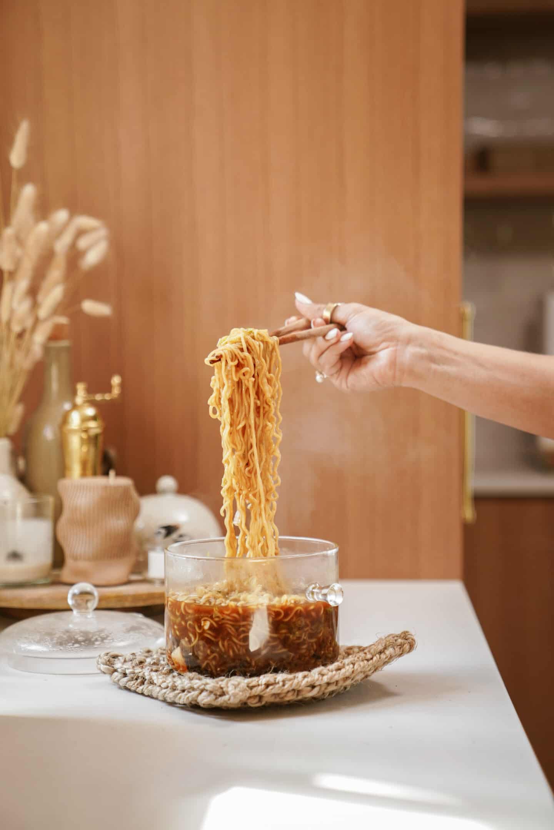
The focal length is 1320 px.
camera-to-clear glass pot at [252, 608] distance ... 3.8 ft
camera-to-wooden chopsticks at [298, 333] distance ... 4.5 ft
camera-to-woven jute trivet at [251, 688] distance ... 3.7 ft
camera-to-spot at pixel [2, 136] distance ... 5.8 ft
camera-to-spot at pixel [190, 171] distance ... 5.8 ft
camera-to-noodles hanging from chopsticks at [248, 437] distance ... 4.2 ft
